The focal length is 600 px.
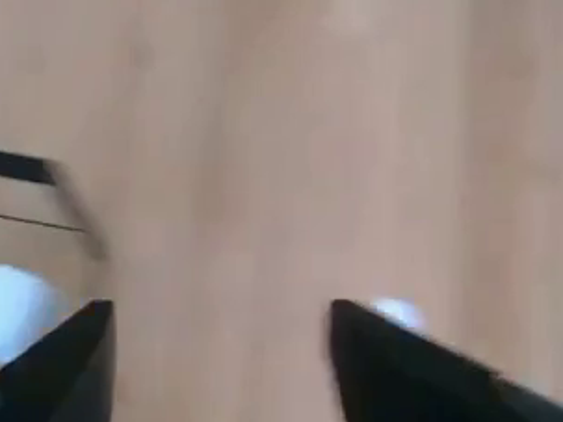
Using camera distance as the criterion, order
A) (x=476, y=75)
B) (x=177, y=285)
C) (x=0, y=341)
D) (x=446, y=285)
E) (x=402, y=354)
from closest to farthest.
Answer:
(x=402, y=354) < (x=0, y=341) < (x=177, y=285) < (x=446, y=285) < (x=476, y=75)

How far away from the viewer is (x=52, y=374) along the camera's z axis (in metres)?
0.072

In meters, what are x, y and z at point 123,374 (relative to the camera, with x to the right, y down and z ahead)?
(-0.107, 0.111, 0.396)

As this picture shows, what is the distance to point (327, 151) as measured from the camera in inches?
18.15

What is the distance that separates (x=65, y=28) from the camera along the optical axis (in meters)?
0.456

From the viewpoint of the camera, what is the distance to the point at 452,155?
1.558 feet

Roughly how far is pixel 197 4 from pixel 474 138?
9.14 inches

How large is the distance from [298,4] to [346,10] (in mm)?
38

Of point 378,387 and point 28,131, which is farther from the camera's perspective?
point 28,131

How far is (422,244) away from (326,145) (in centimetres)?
9.8

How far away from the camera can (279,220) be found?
441 millimetres

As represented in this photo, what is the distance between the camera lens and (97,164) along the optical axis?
43.1cm

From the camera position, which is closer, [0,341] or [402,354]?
[402,354]

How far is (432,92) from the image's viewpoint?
48.6cm

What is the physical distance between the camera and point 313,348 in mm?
422

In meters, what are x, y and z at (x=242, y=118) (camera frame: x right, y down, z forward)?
(-0.031, -0.069, 0.458)

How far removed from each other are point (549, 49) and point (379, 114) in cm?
14.2

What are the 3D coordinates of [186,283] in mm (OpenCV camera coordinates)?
(-67, 51, 419)

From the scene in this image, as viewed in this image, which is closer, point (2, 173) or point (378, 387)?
point (378, 387)

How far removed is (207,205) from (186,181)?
0.077 feet

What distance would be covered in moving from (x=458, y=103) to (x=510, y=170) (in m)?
0.061

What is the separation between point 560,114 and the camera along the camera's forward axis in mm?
496

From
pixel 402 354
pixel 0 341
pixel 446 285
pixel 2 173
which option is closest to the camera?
pixel 402 354
